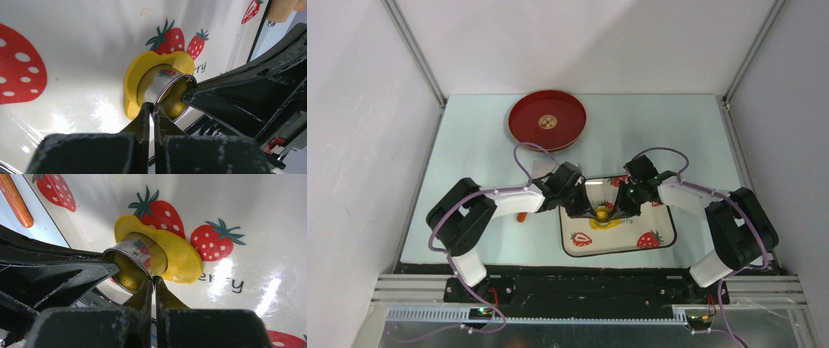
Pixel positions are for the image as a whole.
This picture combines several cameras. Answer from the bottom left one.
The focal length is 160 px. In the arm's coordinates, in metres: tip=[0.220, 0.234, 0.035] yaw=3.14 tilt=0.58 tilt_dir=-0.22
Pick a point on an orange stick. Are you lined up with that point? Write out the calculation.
Orange stick: pixel (16, 201)
Where the gripper would land: (161, 270)
Error right in the image ≈ -0.267 m
Error up in the image ≈ 0.015 m
Image right, in the arm's axes = (cos(yaw), sin(yaw)) = (cos(3.14), sin(3.14)) = (-1.000, 0.002)
Image up, in the arm's axes = (-sin(yaw), cos(yaw)) = (-0.002, -1.000)
Move = error right · image right + error up · image up = -0.267 · (-1.000, 0.002) + 0.015 · (-0.002, -1.000) = (0.267, -0.016) m
Target = tip + move = (0.220, 0.234) + (0.267, -0.016) = (0.487, 0.218) m
Length of the move = √(0.267² + (-0.016)²) = 0.267 m
Lined up (within 0.02 m)? 0.267 ≥ 0.02, so no
